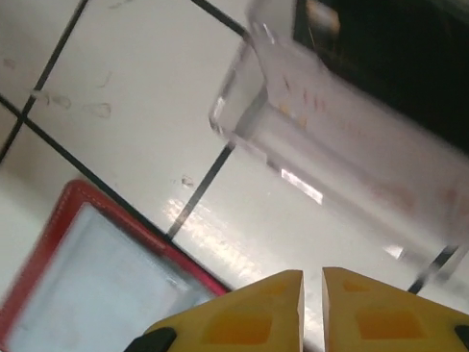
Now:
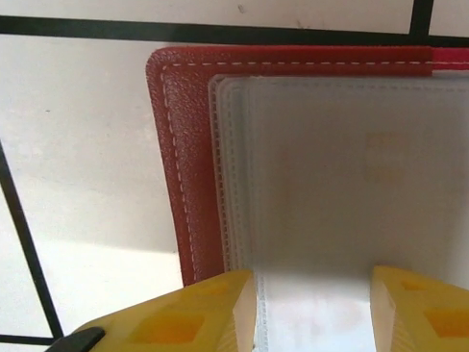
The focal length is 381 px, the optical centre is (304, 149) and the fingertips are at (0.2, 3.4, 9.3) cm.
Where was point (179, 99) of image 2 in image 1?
[62, 208]
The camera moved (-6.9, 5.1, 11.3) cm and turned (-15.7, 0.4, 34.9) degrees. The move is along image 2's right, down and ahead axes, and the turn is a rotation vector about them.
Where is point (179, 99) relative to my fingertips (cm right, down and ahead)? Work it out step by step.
Match in image 1: (62, 208)
Lens distortion: small
Corrected for the turn = (62, 208) rotated by (15.7, -0.4, -34.9) degrees = (115, 232)
Disparity in y = 232 - 99 = 133 px
Pixels from centre = 232 - 149 = 83 px
Depth = (focal length * move down - pixels from centre * move ahead) / disparity = (381 * 5.1 - 83 * 11.3) / 133 = (1943.1 - 937.9) / 133 = 1005.2 / 133 = 7.6 cm
Right of the camera = (x - centre x) * depth / focal length = (179 - 304) * 7.6 / 381 = -2.5 cm
Down from the camera = (y - centre y) * depth / focal length = (99 - 149) * 7.6 / 381 = -1.0 cm
From the fingertips = (right, down, depth) - fingertips = (-2.5, -1.0, 7.6) - (0.2, 3.4, 9.3) = (-2.7, -4.4, -1.7) cm
If I closed now, would that point be between the fingertips? no
